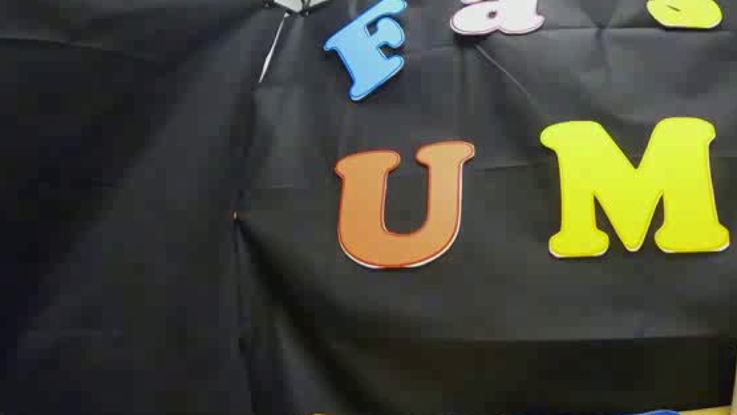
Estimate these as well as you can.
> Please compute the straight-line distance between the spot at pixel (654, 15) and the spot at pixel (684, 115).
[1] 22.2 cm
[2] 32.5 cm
[2] 32.5 cm
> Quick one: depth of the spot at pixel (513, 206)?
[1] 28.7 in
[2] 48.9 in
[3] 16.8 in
[1] 28.7 in
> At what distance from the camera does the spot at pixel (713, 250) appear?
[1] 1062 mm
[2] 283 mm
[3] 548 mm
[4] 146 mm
[3] 548 mm
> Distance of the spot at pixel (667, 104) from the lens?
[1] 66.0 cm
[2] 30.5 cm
[1] 66.0 cm
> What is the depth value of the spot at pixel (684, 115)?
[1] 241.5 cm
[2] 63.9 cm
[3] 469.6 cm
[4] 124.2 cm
[2] 63.9 cm
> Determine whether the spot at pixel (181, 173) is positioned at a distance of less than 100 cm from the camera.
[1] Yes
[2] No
[1] Yes
